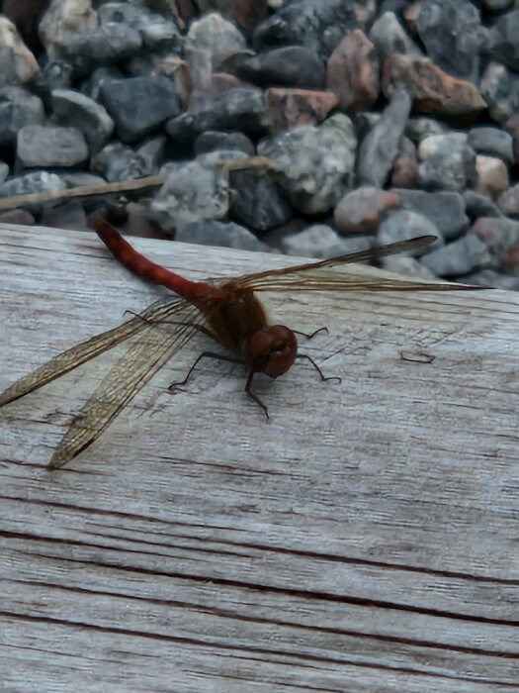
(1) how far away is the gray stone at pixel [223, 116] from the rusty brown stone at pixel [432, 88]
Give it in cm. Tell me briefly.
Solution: Best guess: 3.4 cm.
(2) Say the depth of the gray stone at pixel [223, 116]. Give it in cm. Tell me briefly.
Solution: Roughly 21.8 cm.
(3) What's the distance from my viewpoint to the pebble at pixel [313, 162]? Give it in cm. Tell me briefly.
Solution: About 21.1 cm from the camera.
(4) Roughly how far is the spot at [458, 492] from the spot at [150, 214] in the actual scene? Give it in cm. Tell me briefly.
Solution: roughly 9.3 cm
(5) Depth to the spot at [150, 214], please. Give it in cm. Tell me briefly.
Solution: Depth: 20.8 cm.
